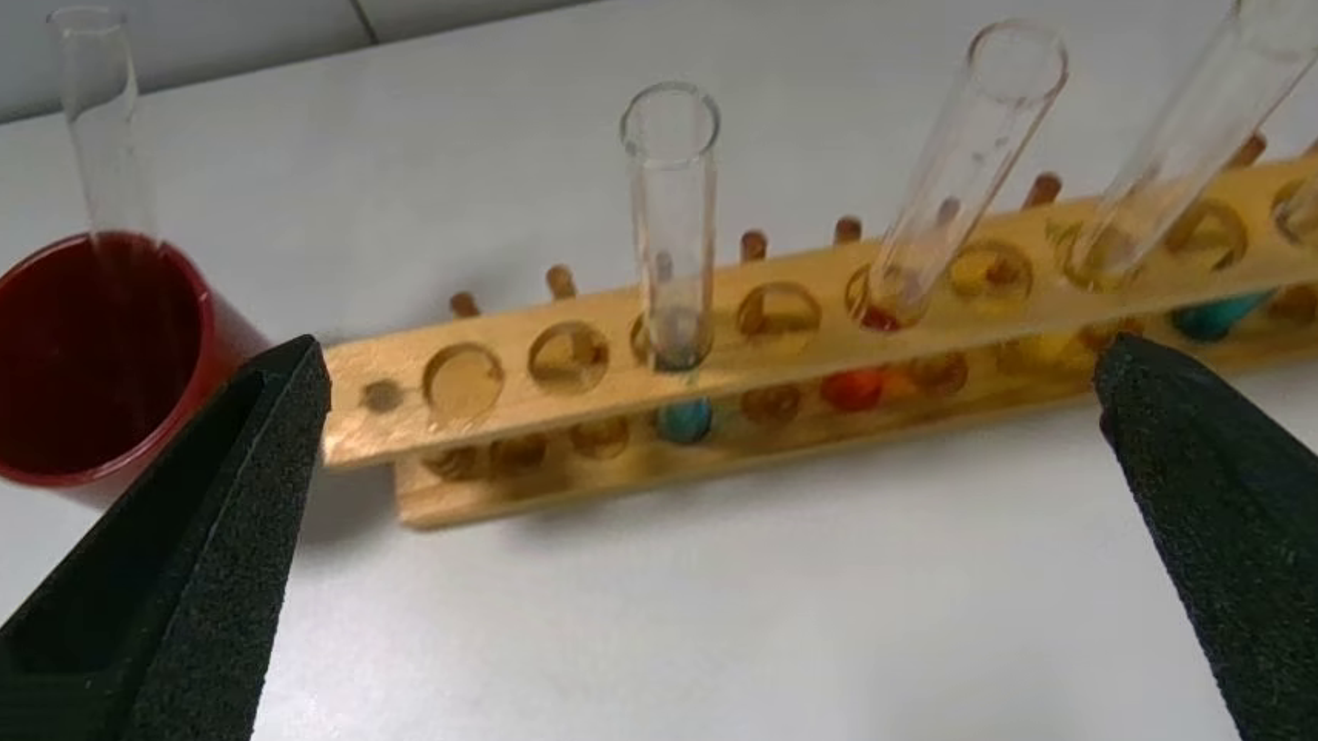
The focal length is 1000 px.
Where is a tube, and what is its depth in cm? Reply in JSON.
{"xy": [1275, 33], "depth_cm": 18.5}
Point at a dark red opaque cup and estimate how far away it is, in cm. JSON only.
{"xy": [105, 341], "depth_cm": 33.8}
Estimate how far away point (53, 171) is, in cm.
43.7
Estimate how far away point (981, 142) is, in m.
0.197
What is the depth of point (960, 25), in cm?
41.0
